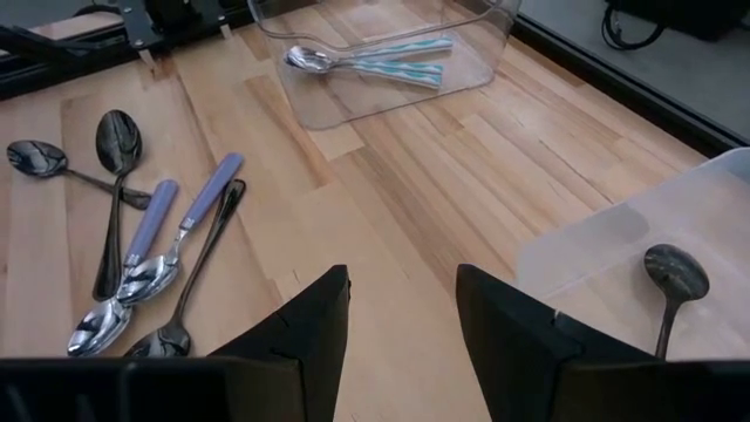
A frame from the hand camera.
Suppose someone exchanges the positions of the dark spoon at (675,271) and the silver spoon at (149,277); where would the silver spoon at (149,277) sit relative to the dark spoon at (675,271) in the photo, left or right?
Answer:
Right
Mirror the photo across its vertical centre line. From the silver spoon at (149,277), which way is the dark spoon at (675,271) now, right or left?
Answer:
Left
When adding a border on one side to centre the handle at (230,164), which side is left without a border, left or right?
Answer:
Right
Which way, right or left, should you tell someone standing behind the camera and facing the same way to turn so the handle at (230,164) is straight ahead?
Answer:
Left
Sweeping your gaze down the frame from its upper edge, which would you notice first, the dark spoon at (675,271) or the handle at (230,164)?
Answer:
The handle
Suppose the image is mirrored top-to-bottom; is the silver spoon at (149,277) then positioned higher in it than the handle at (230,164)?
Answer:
Yes
